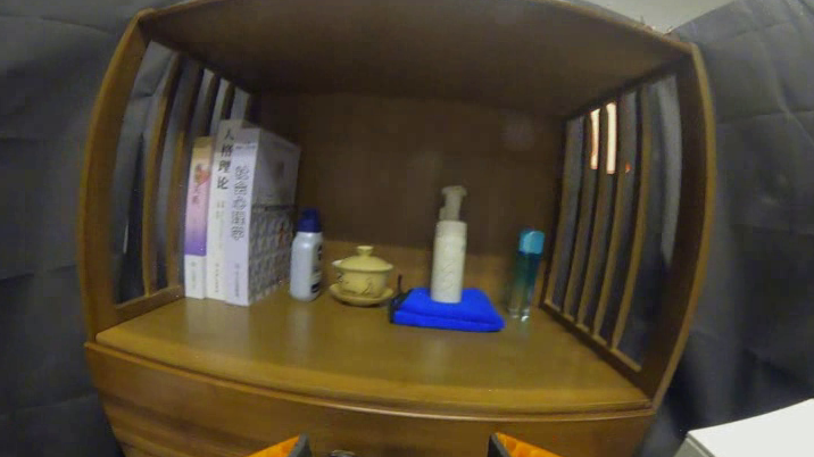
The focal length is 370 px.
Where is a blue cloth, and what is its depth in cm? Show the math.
Pixel: (466, 316)
Edge pixels: (398, 308), (496, 310)
Size in the image = √((496 - 398)² + (310 - 308)²) = 98 px
Actual size ≈ 12.7 cm
Distance = focal length × actual size / size in the image = 370 × 12.7 / 98 = 47.9 cm
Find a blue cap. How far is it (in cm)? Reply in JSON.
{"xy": [532, 239], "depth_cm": 48.8}
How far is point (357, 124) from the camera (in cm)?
54.7
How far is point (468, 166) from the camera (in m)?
0.561
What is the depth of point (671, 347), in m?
0.245
